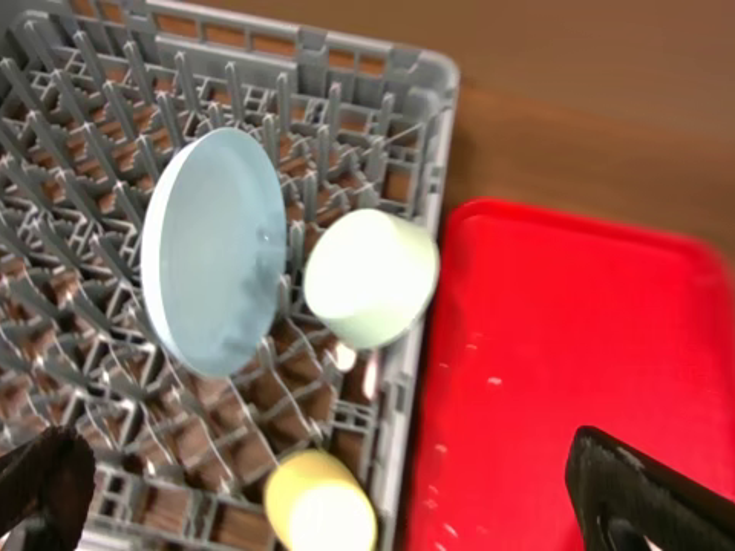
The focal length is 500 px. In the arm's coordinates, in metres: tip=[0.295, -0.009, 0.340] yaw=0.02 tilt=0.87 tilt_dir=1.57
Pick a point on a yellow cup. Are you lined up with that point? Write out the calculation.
Yellow cup: at (317, 504)
Spot straight below the gripper: (318, 481)
Offset right in the picture ~ -0.001 m
Offset up in the picture ~ -0.013 m
Picture right, in the arm's axes = (cos(yaw), sin(yaw)) = (cos(0.02), sin(0.02)) = (1.000, 0.020)
Picture up, in the arm's axes = (-sin(yaw), cos(yaw)) = (-0.020, 1.000)
Move = offset right * picture right + offset up * picture up = -0.001 * (1.000, 0.020) + (-0.013) * (-0.020, 1.000) = (-0.001, -0.013) m
New position = tip + move = (0.295, -0.009) + (-0.001, -0.013) = (0.294, -0.022) m
Length of the move = sqrt((-0.001)**2 + (-0.013)**2) = 0.013 m
Lined up (within 0.02 m)? 0.013 < 0.02, so yes
